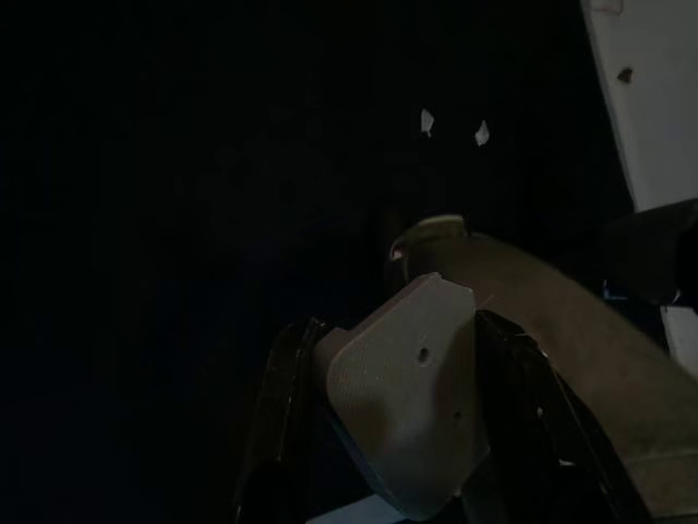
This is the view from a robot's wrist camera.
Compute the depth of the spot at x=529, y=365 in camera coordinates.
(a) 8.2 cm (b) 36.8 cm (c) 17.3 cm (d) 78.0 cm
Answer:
a
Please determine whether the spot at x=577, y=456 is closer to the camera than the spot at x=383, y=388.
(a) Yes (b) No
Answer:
a
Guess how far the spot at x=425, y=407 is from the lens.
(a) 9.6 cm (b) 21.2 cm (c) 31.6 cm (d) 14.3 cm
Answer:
a
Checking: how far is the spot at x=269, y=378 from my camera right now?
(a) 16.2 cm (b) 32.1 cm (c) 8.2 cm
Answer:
c
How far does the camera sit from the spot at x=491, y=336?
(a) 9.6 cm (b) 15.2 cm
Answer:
a
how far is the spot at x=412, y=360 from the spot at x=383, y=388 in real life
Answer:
0.8 cm
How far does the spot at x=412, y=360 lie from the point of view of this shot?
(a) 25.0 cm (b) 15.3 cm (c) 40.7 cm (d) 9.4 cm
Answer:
d
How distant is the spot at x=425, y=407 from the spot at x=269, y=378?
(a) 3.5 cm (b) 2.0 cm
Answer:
a
